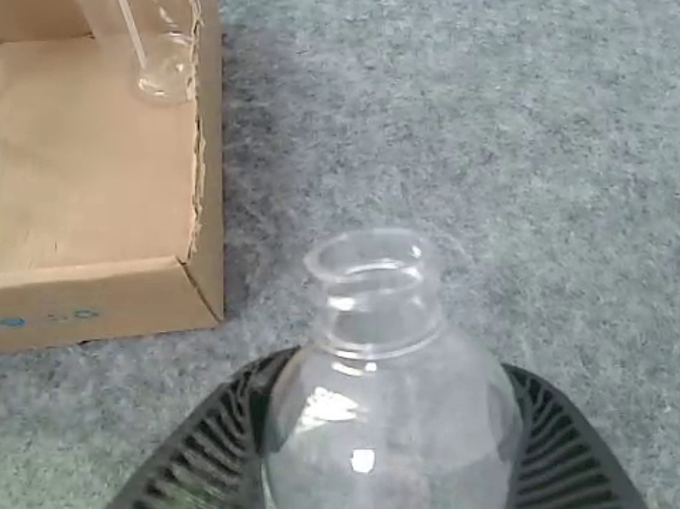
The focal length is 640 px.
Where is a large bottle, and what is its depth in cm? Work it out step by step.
Position in the image: (393, 430)
Edge pixels: (267, 419), (519, 419)
Span in pixels = 519 - 267 = 252 px
Real span ~ 4.5 cm
Distance = focal length * real span / span in pixels = 640 * 4.5 / 252 = 11.4 cm
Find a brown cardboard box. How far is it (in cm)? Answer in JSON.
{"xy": [95, 225], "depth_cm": 25.5}
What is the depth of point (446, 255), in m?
0.248
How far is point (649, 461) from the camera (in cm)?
21.3
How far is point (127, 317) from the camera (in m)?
0.219
